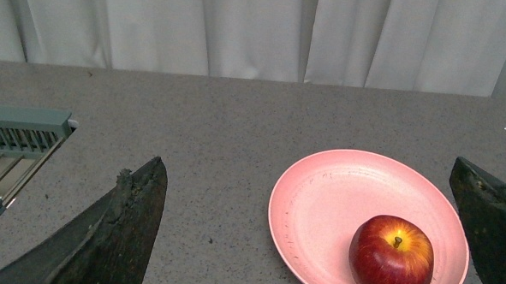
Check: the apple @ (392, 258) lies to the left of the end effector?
no
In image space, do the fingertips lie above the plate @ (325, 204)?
yes
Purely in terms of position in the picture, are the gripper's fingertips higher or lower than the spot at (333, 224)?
higher
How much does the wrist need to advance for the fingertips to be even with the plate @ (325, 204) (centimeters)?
23.7
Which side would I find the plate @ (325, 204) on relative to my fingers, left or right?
right
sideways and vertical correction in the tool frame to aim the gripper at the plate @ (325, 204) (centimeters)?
5.7 to the right, 26.1 down
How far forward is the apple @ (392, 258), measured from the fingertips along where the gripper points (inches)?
4.5
